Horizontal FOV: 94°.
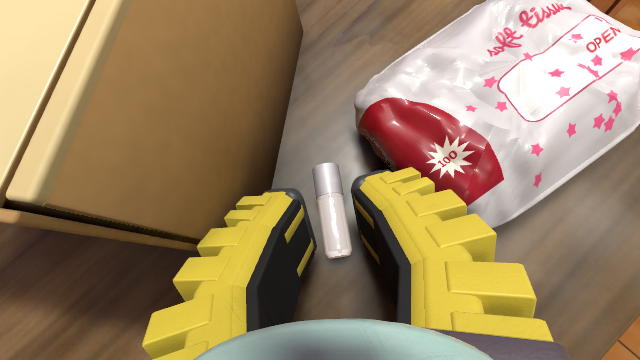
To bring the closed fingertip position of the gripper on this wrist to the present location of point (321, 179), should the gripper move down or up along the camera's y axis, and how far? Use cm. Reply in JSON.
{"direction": "up", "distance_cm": 1.9}

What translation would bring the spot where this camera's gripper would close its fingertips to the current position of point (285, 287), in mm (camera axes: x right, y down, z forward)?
(-16, 16, -19)

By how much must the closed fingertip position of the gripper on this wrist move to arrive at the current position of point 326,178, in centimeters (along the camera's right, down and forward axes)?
(-0.2, -1.9, 2.2)

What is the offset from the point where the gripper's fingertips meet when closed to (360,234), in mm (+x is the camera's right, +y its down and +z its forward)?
(12, 4, 6)

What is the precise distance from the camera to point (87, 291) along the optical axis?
0.154 m

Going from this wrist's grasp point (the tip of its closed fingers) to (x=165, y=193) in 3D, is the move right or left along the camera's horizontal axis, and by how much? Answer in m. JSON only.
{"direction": "left", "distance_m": 0.046}

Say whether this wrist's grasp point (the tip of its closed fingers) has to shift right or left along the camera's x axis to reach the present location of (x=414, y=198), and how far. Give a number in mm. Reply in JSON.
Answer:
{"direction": "right", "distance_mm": 24}

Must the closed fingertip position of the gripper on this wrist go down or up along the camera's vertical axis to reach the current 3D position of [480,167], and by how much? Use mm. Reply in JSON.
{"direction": "up", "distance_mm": 23}

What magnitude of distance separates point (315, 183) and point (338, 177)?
11 millimetres

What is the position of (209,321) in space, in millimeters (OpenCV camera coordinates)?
(-26, 33, 69)

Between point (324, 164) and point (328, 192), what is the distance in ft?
0.046

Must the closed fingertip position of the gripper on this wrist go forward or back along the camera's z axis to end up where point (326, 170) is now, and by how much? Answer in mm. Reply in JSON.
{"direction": "forward", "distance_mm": 24}

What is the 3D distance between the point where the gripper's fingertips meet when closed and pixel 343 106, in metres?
0.076

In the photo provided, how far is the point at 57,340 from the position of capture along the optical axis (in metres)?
0.149

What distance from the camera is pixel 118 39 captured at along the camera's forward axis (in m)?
0.061

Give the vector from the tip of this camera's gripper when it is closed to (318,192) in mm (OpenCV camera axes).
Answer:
(-6, -13, 23)

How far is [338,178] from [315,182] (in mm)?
11

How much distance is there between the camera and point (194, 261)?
3.49 inches

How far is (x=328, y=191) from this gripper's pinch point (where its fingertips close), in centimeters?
2.4

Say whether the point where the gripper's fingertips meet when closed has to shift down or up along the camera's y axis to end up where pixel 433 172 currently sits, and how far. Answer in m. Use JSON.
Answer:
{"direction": "up", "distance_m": 0.022}
